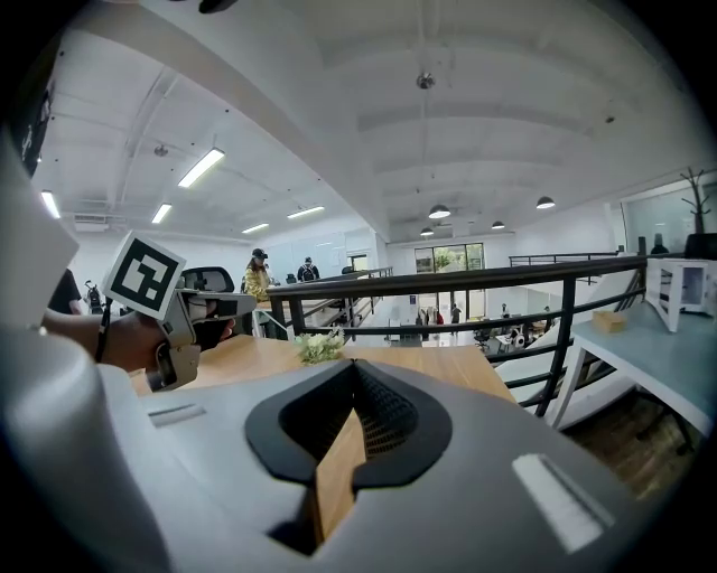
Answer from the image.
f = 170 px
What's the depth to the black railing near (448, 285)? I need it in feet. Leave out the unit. 2.1
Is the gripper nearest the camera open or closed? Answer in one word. Closed
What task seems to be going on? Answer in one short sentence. Someone seems to be using hand-held grippers at a wooden table.
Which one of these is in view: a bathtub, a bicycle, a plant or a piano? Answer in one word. Plant
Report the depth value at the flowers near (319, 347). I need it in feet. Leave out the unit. 1.8
